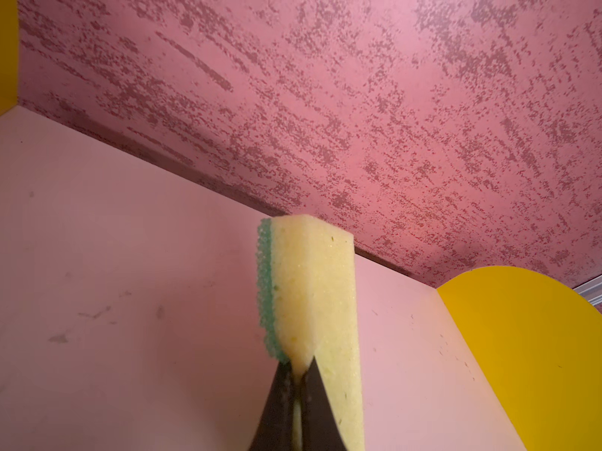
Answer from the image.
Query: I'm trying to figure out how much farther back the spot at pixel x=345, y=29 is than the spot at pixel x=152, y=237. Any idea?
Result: It's 5.1 cm farther away.
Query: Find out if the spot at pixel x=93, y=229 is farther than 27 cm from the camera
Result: no
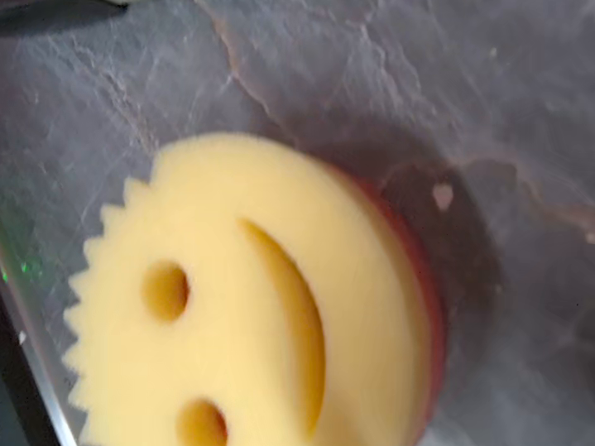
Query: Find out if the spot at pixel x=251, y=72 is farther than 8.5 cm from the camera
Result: yes
